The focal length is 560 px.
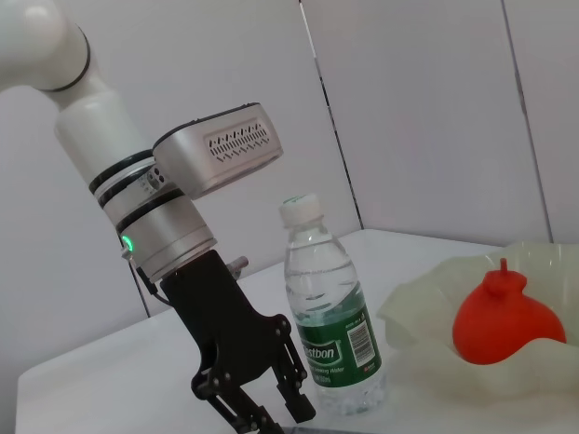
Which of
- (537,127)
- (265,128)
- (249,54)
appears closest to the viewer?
(265,128)

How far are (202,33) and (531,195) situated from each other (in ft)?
1.792

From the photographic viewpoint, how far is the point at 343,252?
1.478ft

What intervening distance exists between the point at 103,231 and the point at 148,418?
377 millimetres

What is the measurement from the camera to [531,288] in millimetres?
532

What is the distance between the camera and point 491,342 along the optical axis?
1.415 feet

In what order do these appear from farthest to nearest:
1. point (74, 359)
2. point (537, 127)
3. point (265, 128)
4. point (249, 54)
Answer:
1. point (249, 54)
2. point (74, 359)
3. point (537, 127)
4. point (265, 128)

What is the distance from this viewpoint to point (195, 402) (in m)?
0.555

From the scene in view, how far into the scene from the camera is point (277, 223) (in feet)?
3.185

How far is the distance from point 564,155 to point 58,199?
0.667 m

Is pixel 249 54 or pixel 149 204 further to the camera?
pixel 249 54

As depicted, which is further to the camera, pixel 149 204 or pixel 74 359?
pixel 74 359

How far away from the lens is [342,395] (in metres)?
0.454

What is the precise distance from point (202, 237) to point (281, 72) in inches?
24.16

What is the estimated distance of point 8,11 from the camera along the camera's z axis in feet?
1.191

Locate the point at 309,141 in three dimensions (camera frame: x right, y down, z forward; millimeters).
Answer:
(35, -133, 982)

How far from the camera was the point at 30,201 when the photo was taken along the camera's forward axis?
810 millimetres

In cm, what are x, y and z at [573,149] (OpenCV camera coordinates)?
(30.1, -7.2, 59.9)

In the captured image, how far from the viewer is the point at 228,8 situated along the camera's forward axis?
0.908 metres

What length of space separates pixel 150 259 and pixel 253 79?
0.604 meters

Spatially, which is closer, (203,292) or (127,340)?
(203,292)

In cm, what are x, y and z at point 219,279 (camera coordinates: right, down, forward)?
(-4.9, 4.4, 39.3)

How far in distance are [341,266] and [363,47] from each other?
0.506 m
